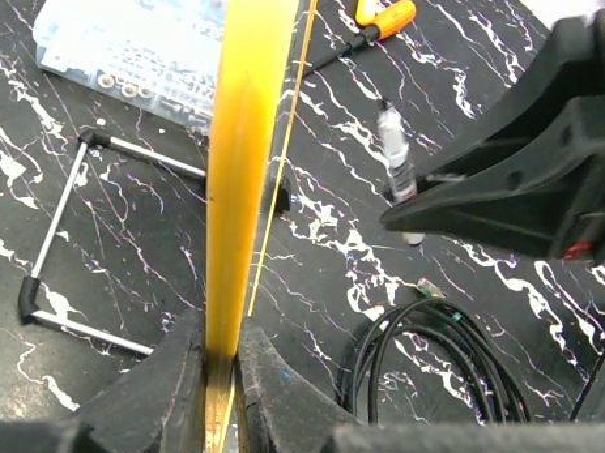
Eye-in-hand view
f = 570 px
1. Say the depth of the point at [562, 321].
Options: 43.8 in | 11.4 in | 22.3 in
22.3 in
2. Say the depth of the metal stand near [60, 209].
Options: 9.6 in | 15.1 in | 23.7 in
15.1 in
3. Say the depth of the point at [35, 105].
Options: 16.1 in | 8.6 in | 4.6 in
16.1 in
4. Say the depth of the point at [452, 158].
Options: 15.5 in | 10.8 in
10.8 in
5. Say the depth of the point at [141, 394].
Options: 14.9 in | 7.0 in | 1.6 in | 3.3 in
3.3 in
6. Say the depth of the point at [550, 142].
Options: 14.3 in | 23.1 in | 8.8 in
8.8 in
